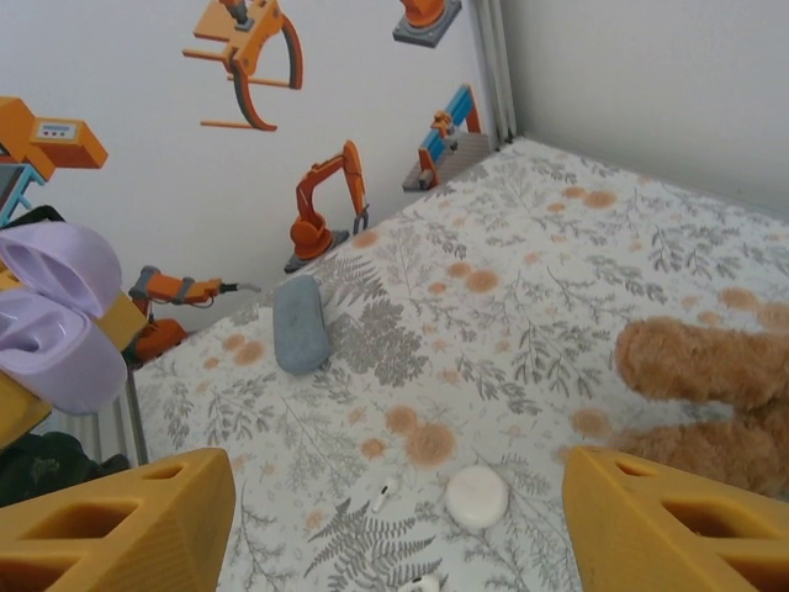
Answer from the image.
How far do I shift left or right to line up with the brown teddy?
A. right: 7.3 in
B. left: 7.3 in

A

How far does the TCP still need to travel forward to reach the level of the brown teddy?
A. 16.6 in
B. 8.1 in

B

